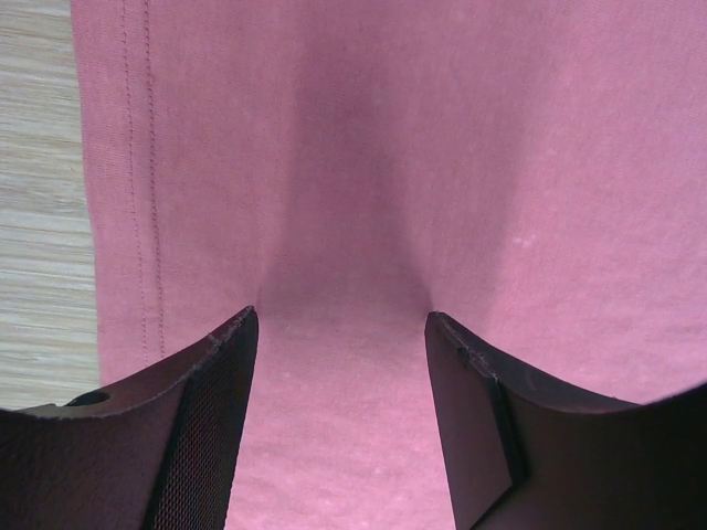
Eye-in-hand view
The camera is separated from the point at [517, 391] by 7.7 centimetres.
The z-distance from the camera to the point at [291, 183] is 13.9 centimetres.
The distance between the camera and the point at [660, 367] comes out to 16.7 centimetres.
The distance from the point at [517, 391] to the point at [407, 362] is 9.0 centimetres.
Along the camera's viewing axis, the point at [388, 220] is 14.4 centimetres out.
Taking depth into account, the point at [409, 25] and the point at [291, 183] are 5.8 centimetres apart.
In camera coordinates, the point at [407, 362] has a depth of 16.5 centimetres.
